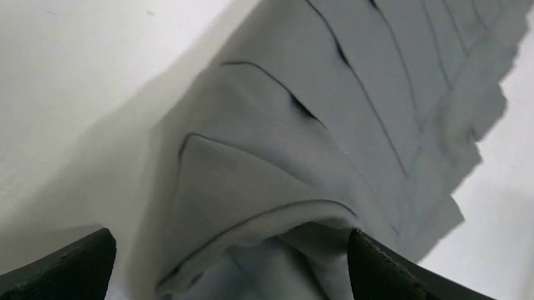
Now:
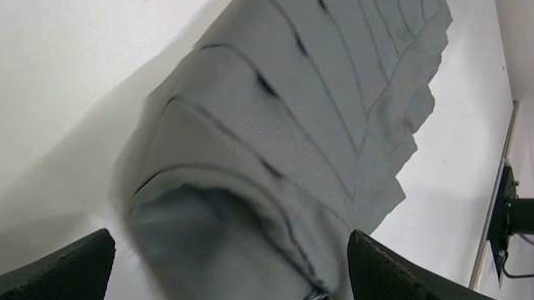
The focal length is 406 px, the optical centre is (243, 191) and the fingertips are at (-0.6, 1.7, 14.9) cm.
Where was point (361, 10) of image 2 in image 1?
[420, 1]
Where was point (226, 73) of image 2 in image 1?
[251, 96]
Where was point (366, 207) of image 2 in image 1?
[415, 233]
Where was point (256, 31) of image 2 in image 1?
[287, 40]
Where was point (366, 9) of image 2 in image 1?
out of view
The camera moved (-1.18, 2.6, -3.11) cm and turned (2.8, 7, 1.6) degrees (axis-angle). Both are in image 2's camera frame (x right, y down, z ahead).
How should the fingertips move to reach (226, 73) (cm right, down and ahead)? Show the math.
Same point in image 1: (251, 96)
Lens distortion: small
Without the rotation = (251, 96) rotated by (-2.8, -7, -1.6) degrees = (199, 117)
Disparity in y = 117 - 73 = 44 px
Pixels from centre = 117 - 191 = -74 px
Depth = (focal length * move down - pixels from centre * move ahead) / disparity = (406 * 2.6 - (-74) * (-3.11)) / 44 = (1055.6 - 230.14) / 44 = 825.46 / 44 = 18.8 cm
Right of the camera = (x - centre x) * depth / focal length = (226 - 243) * 18.8 / 406 = -0.8 cm
Down from the camera = (y - centre y) * depth / focal length = (73 - 191) * 18.8 / 406 = -5.5 cm
From the fingertips = (right, down, depth) - fingertips = (-0.8, -5.5, 18.8) - (-0.6, 1.7, 14.9) = (-0.2, -7.2, 3.9) cm
Between the fingers? no
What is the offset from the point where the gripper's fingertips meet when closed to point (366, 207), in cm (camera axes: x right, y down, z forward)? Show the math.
Same point in image 1: (415, 233)
Lens distortion: small
Without the rotation = (415, 233) rotated by (-2.8, -7, -1.6) degrees = (361, 247)
Disparity in y = 247 - 207 = 40 px
Pixels from centre = 247 - 191 = 56 px
Depth = (focal length * move down - pixels from centre * move ahead) / disparity = (406 * 2.6 - 56 * (-3.11)) / 40 = (1055.6 - (-174.16)) / 40 = 1229.76 / 40 = 30.7 cm
Right of the camera = (x - centre x) * depth / focal length = (366 - 243) * 30.7 / 406 = 9.3 cm
Down from the camera = (y - centre y) * depth / focal length = (207 - 191) * 30.7 / 406 = 1.2 cm
From the fingertips = (right, down, depth) - fingertips = (9.3, 1.2, 30.7) - (-0.6, 1.7, 14.9) = (9.9, -0.5, 15.8) cm
Between the fingers? no
